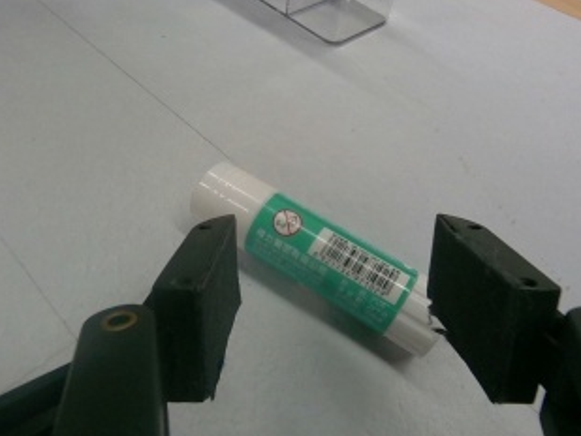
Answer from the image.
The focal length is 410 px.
Test: the glue stick width greater than 40 millimetres?
A: No
B: Yes
Answer:
A: No
Longest visible extent of the glue stick?
A: 20 millimetres
B: 95 millimetres
C: 208 millimetres
D: 43 millimetres
Answer:
B: 95 millimetres
I want to know how far the glue stick is from the camera.
A: 70 millimetres
B: 136 millimetres
Answer:
B: 136 millimetres
